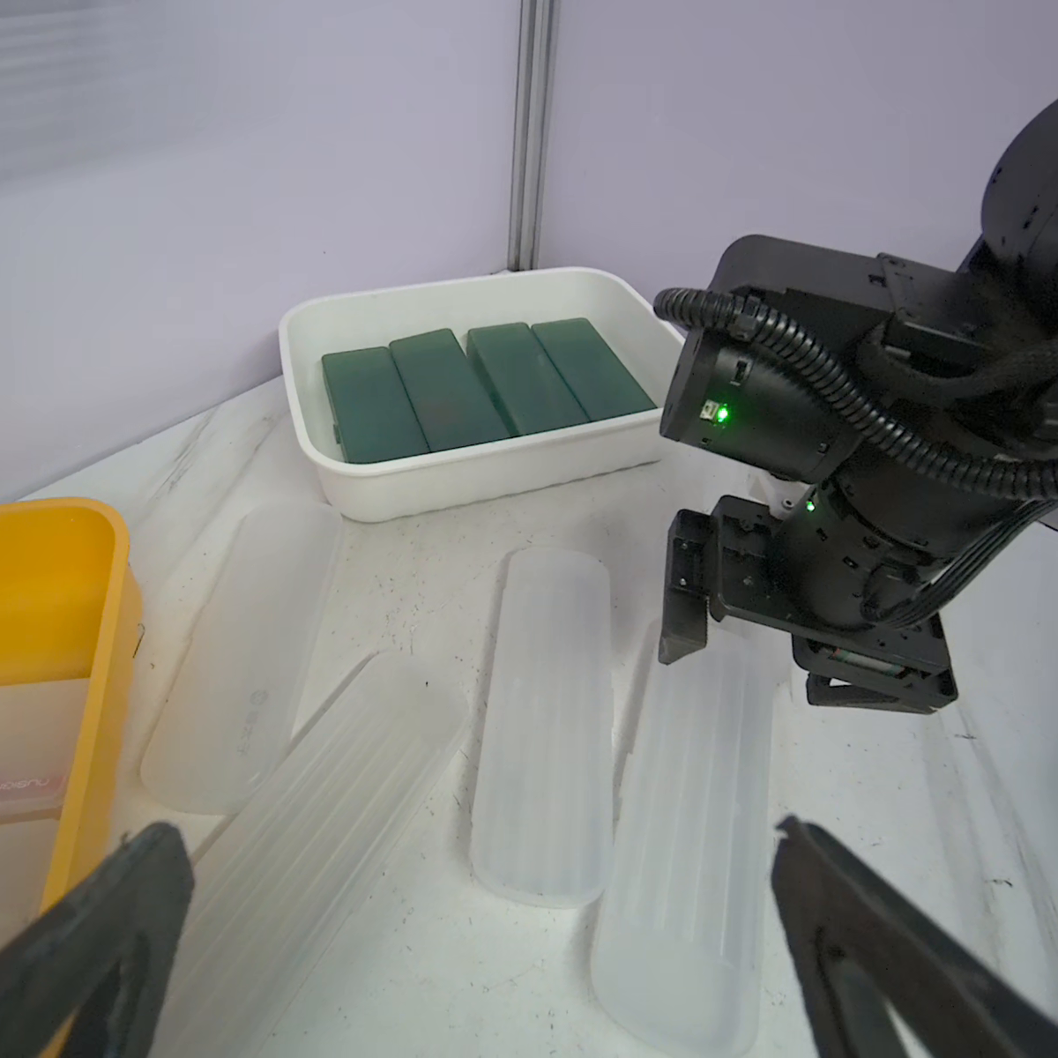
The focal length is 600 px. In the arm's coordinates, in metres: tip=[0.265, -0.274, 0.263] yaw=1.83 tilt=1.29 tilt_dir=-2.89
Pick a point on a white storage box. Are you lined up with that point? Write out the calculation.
White storage box: at (483, 482)
Where the gripper would land if lowered straight down: below the picture
Error right in the picture ≈ 0.000 m
Error up in the picture ≈ 0.327 m
Picture right, in the arm's axes = (cos(yaw), sin(yaw)) = (cos(1.83), sin(1.83)) = (-0.256, 0.967)
Picture up, in the arm's axes = (-sin(yaw), cos(yaw)) = (-0.967, -0.256)
Move = error right × picture right + error up × picture up = 0.000 × (-0.256, 0.967) + 0.327 × (-0.967, -0.256) = (-0.316, -0.084) m
Goal = tip + move = (0.265, -0.274) + (-0.316, -0.084) = (-0.051, -0.358) m
Distance to move = √((-0.316)² + (-0.084)²) = 0.327 m
Lined up (within 0.02 m)? 0.327 ≥ 0.02, so no
